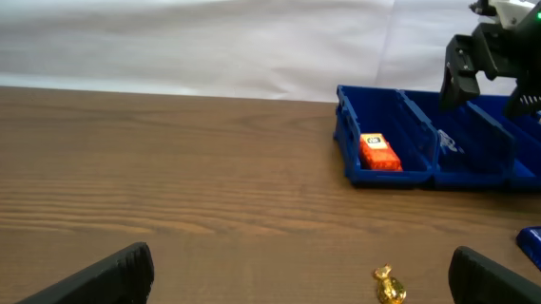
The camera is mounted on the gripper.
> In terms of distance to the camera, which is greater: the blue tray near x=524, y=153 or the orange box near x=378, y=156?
blue tray
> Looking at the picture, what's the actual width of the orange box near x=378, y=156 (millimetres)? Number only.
43
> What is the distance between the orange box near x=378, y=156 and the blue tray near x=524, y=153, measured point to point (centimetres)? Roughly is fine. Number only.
26
